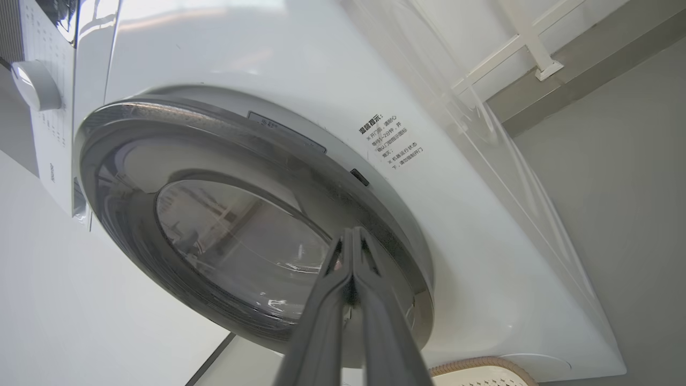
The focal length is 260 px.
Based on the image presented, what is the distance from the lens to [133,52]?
21.4cm

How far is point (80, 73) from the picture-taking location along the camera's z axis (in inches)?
9.67

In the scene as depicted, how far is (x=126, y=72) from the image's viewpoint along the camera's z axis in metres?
0.229

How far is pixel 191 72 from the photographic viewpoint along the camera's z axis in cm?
21.0

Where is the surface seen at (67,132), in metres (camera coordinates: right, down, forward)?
(-0.336, -0.103, 0.308)

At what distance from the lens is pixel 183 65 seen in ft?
0.683

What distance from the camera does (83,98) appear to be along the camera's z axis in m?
0.266

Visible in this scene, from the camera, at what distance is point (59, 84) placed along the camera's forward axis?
267 mm

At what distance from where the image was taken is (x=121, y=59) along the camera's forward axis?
221 mm

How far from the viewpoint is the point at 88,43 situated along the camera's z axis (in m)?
0.221
